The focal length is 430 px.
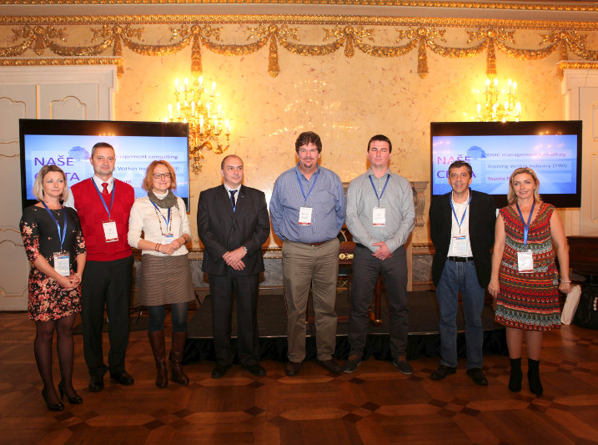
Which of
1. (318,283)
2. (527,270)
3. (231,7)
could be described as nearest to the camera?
(527,270)

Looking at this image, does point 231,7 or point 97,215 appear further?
point 231,7

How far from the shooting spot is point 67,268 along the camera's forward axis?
257cm

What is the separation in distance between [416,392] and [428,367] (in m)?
0.51

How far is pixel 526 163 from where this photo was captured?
17.3 feet

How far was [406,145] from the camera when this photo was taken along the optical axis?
5.50m

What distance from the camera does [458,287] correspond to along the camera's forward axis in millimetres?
3035

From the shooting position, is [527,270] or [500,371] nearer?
[527,270]

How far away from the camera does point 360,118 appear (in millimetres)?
5449

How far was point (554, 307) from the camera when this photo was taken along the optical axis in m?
2.67

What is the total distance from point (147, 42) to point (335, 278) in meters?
4.04

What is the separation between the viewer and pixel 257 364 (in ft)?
10.5

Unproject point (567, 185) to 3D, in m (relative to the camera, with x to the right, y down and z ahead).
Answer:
(3.31, -0.45, 5.26)

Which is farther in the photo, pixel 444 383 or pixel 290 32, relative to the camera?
pixel 290 32

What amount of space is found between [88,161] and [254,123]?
6.52 feet

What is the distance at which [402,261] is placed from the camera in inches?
122

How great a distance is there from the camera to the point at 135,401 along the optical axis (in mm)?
2752

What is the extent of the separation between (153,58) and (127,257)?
3.36 m

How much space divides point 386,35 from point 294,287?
12.7ft

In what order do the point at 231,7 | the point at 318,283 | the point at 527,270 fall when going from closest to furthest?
1. the point at 527,270
2. the point at 318,283
3. the point at 231,7

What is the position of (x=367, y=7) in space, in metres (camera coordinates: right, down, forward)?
(0.81, -2.56, 5.08)

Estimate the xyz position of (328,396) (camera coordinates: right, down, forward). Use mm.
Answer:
(190, 1137, 2787)

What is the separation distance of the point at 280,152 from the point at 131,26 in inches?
94.6
